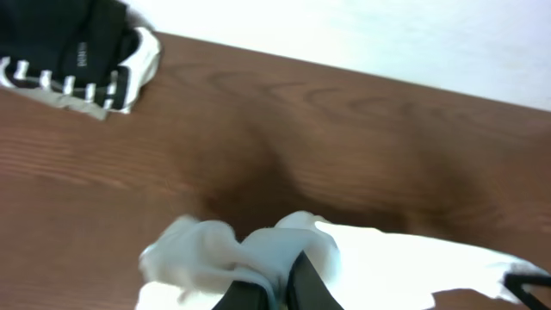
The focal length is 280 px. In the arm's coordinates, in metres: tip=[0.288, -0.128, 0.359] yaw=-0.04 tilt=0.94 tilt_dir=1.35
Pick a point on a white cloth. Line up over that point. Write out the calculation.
White cloth: at (458, 263)
Spot straight below the gripper: (216, 283)
Offset right in the image ~ 0.298 m
Offset up in the image ~ 0.024 m
Image right, in the arm's axes = (cos(yaw), sin(yaw)) = (cos(-0.04), sin(-0.04)) = (0.999, -0.040)
Image up, in the arm's axes = (-sin(yaw), cos(yaw)) = (0.040, 0.999)
Move = offset right * image right + offset up * image up = 0.298 * (0.999, -0.040) + 0.024 * (0.040, 0.999) = (0.299, 0.012) m
New position = tip + move = (0.288, -0.128) + (0.299, 0.012) = (0.587, -0.116) m
Distance to move = sqrt(0.299**2 + 0.012**2) = 0.299 m
Already lined up (within 0.02 m)? 0.299 >= 0.02, so no
